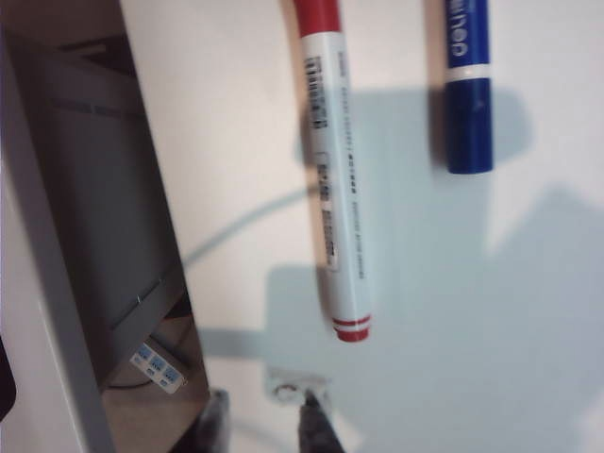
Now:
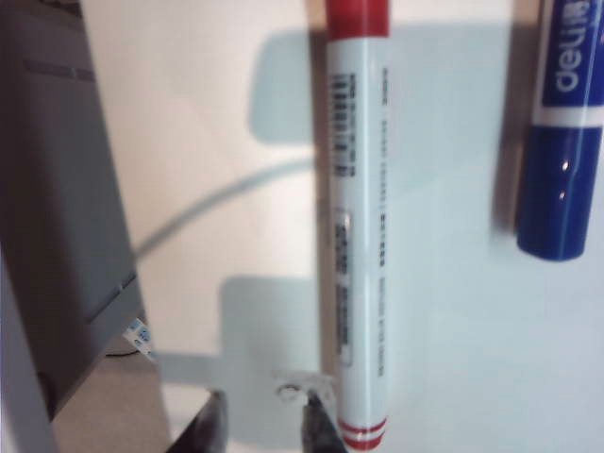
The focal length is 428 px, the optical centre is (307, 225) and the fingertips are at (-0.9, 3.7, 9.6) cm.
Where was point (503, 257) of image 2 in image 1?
[441, 185]
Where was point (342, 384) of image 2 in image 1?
[333, 286]
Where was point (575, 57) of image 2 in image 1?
[461, 33]
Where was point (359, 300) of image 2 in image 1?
[339, 219]
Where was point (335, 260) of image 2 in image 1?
[320, 192]
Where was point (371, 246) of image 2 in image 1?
[344, 177]
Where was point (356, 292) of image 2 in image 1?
[336, 212]
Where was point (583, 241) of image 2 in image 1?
[491, 157]
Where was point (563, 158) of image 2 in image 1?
[466, 102]
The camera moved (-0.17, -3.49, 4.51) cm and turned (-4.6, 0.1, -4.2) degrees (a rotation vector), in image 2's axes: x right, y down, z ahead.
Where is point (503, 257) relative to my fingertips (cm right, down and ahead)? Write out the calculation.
Same point in image 1: (441, 185)
Lens distortion: small
Corrected for the turn = (441, 185) rotated by (4.6, -0.1, 4.2) degrees = (445, 160)
Shift in y = 160 - 257 = -97 px
Pixels from centre = 160 - 225 = -65 px
Depth = (focal length * move down - pixels from centre * move ahead) / shift = (428 * (-3.49) - (-65) * 4.51) / (-97) = (-1493.72 - (-293.15)) / (-97) = -1200.57 / (-97) = 12.4 cm
Right of the camera = (x - centre x) * depth / focal length = (503 - 307) * 12.4 / 428 = 5.7 cm
Down from the camera = (y - centre y) * depth / focal length = (257 - 225) * 12.4 / 428 = 0.9 cm
Offset = (right, down, depth) - fingertips = (5.7, 0.9, 12.4) - (-0.9, 3.7, 9.6) = (6.6, -2.8, 2.8) cm
Between the fingers? no
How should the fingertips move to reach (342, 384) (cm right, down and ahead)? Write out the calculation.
Same point in image 1: (333, 286)
Lens distortion: small
Corrected for the turn = (333, 286) rotated by (4.6, -0.1, 4.2) degrees = (329, 253)
Shift in y = 253 - 384 = -131 px
Pixels from centre = 253 - 225 = 28 px
Depth = (focal length * move down - pixels from centre * move ahead) / shift = (428 * (-3.49) - 28 * 4.51) / (-131) = (-1493.72 - 126.28) / (-131) = -1620 / (-131) = 12.4 cm
Right of the camera = (x - centre x) * depth / focal length = (342 - 307) * 12.4 / 428 = 1.0 cm
Down from the camera = (y - centre y) * depth / focal length = (384 - 225) * 12.4 / 428 = 4.6 cm
Offset = (right, down, depth) - fingertips = (1.0, 4.6, 12.4) - (-0.9, 3.7, 9.6) = (1.9, 0.9, 2.8) cm
Between the fingers? no
